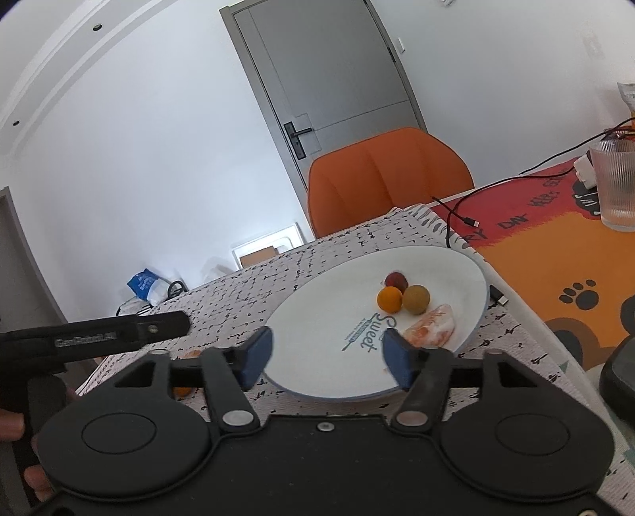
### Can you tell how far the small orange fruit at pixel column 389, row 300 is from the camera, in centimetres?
Approx. 26.3 cm

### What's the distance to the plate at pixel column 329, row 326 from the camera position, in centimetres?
Approx. 29.4 cm

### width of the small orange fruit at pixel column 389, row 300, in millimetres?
Approx. 24 mm

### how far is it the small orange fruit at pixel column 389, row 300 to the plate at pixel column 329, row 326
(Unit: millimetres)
Approx. 69 mm

